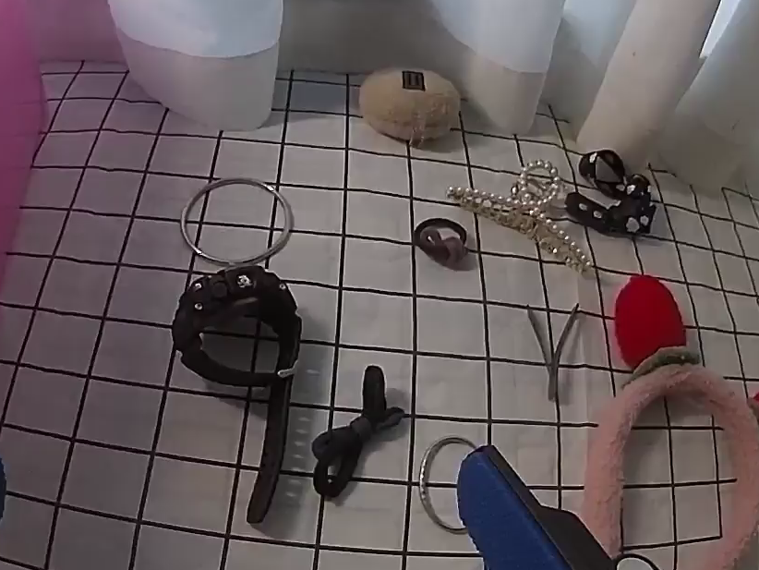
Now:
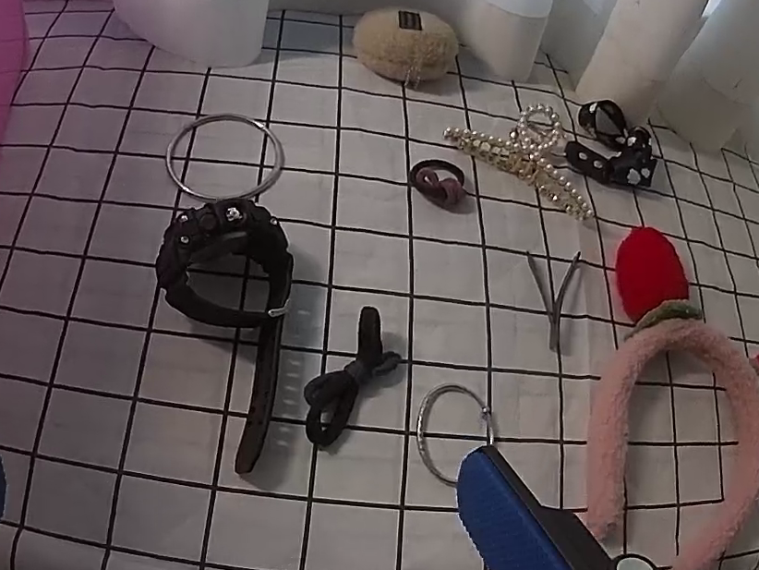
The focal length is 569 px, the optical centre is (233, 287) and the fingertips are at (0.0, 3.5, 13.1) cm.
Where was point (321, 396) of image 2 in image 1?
[328, 451]
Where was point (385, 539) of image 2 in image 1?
out of view
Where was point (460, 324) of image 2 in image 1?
[461, 379]
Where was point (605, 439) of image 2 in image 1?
[601, 485]
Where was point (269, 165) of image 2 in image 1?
[278, 228]
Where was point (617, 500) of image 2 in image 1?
[612, 542]
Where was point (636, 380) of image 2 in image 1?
[632, 425]
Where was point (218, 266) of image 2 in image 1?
[231, 328]
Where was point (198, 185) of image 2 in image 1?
[211, 248]
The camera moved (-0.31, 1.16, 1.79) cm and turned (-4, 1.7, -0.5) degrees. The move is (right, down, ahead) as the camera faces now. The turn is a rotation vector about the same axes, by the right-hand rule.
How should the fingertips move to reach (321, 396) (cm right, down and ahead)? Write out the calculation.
Same point in image 1: (328, 451)
Lens distortion: too large to triangulate
Estimated depth ~ 27.6 cm
Right of the camera ~ 4.4 cm
Down from the camera ~ 5.4 cm
Offset = (right, down, depth) - fingertips = (4.4, 5.4, 27.6) - (0.0, 3.5, 13.1) = (4.4, 1.9, 14.5) cm
Between the fingers? no
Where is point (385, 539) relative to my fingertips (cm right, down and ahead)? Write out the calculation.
Same point in image 1: out of view, so can't triangulate
Estimated depth ~ 25.2 cm
Right of the camera ~ 7.5 cm
Down from the camera ~ 12.3 cm
Offset = (right, down, depth) - fingertips = (7.5, 12.3, 25.2) - (0.0, 3.5, 13.1) = (7.5, 8.8, 12.1) cm
Between the fingers? no
